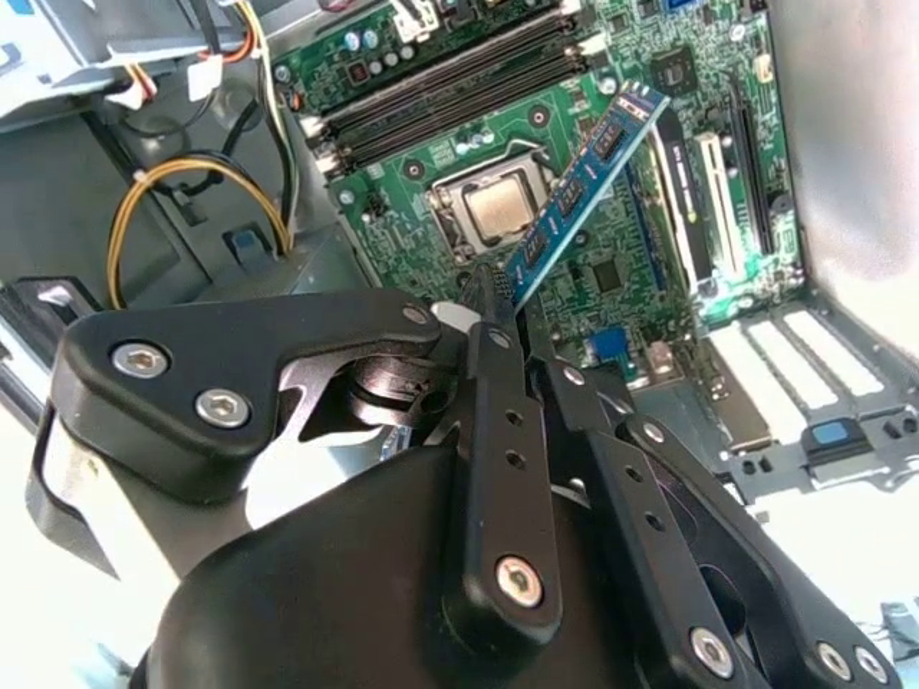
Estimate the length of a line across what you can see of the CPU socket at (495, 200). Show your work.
Real size ≈ 7.1 cm
Opposite edges: (441, 228), (551, 173)
Size in the image = √((551 − 441)² + (228 − 173)²) = 123 px
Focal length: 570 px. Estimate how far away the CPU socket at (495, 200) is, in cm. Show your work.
Depth = focal length × real size ÷ size in the image = 570 × 7.1 ÷ 123 = 32.9 cm
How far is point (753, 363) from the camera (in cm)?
32.8
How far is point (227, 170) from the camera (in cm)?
28.9
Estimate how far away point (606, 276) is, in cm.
35.3
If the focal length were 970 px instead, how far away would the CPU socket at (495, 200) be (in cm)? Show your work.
Depth = focal length × real size ÷ size in the image = 970 × 7.1 ÷ 123 = 56.0 cm
